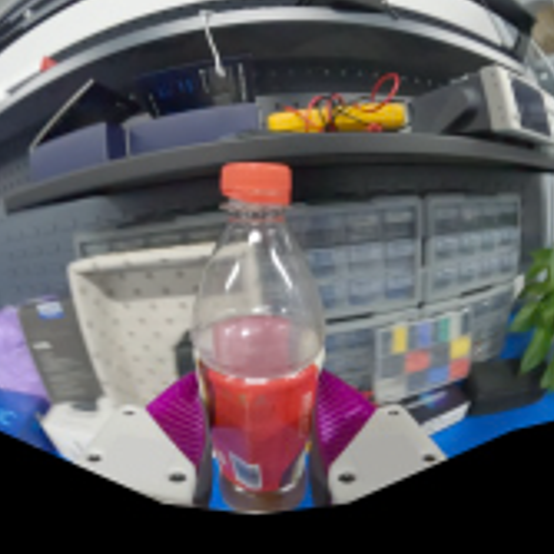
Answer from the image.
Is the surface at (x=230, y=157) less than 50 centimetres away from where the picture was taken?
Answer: Yes.
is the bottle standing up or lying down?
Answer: the bottle is standing upright.
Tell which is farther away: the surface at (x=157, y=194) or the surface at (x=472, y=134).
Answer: I think the surface at (x=157, y=194).
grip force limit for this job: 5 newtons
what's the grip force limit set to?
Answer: 5 newtons
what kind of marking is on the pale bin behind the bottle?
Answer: it has a pattern of small dark dots or holes spread across it.
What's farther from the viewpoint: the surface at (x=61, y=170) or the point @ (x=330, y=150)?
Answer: The surface at (x=61, y=170).
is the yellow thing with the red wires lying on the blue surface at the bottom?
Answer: no, it's up on the shelf.
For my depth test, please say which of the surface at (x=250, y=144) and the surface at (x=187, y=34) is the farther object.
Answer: That would be the surface at (x=187, y=34).
